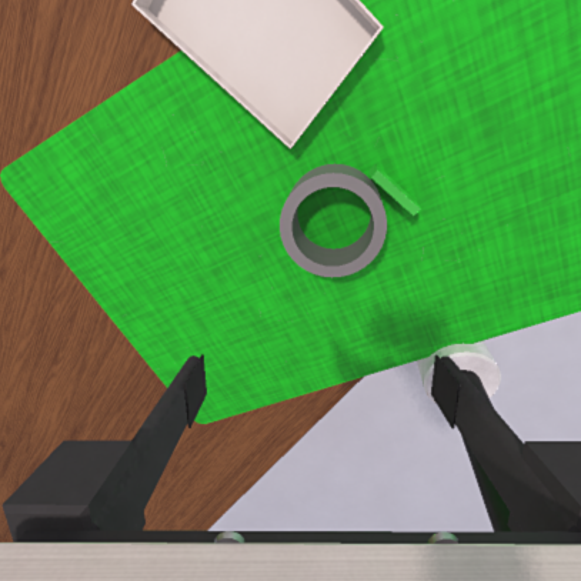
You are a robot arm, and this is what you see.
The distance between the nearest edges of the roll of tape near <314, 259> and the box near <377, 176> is 4 millimetres.
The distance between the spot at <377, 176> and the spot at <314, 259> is 96 millimetres.
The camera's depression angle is 62°.
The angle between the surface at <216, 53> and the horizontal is 0°.
